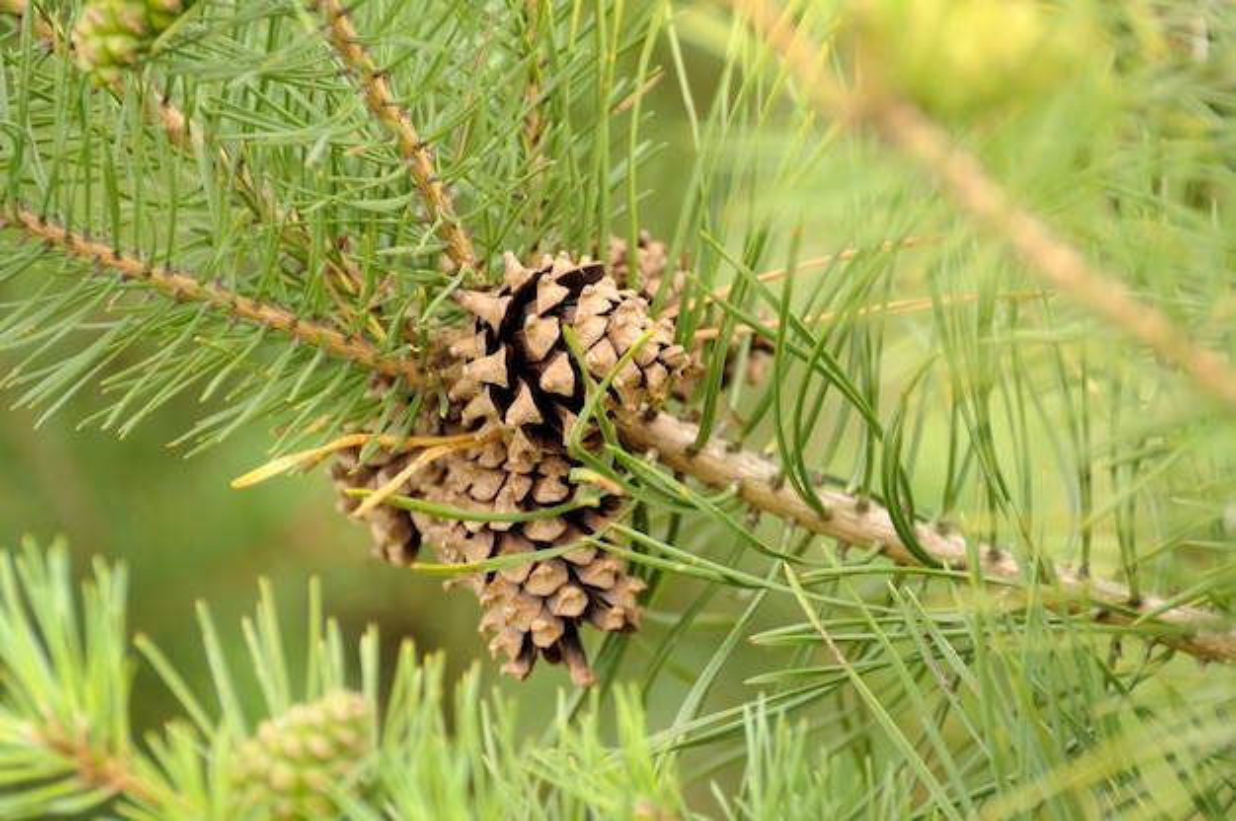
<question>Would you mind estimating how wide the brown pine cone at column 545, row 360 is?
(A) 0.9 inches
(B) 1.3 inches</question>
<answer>(B)</answer>
